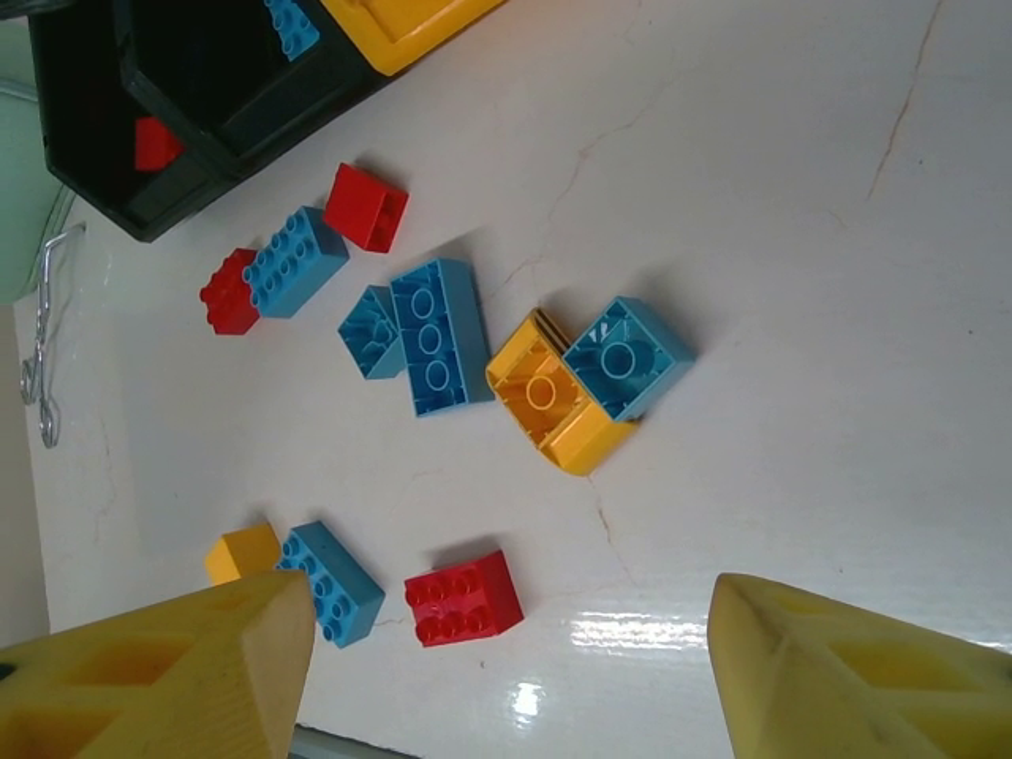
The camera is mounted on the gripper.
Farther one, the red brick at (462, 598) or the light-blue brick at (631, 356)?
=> the red brick
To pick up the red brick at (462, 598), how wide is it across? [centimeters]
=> around 3.1 cm
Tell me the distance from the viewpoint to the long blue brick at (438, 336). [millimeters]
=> around 264 mm
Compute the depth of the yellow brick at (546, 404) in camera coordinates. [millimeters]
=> around 235 mm
